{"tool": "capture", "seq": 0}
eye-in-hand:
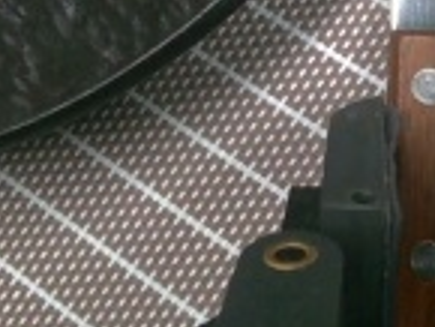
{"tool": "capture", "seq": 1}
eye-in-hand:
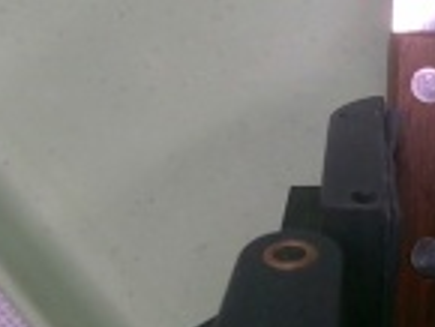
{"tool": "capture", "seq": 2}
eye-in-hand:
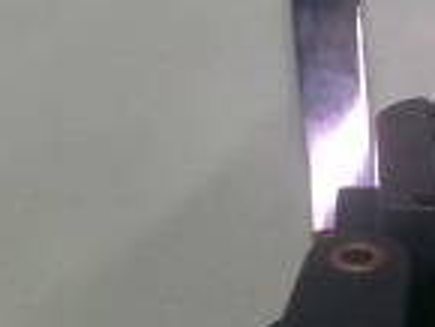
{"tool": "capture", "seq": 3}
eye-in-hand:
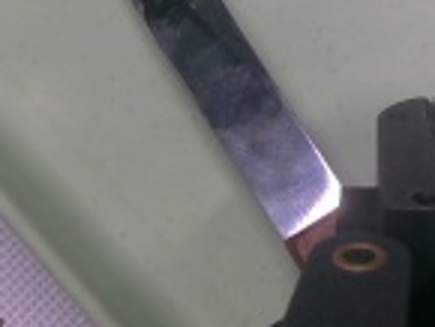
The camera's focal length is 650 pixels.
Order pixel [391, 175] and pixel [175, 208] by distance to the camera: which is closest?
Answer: pixel [391, 175]
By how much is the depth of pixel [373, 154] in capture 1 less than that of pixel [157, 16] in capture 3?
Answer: 51 mm
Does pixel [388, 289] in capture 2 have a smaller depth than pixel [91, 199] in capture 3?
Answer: yes
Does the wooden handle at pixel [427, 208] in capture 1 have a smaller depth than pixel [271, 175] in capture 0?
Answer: yes
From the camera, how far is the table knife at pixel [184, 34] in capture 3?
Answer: approximately 130 mm
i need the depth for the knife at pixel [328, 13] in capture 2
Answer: approximately 145 mm
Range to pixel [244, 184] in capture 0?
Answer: approximately 119 mm
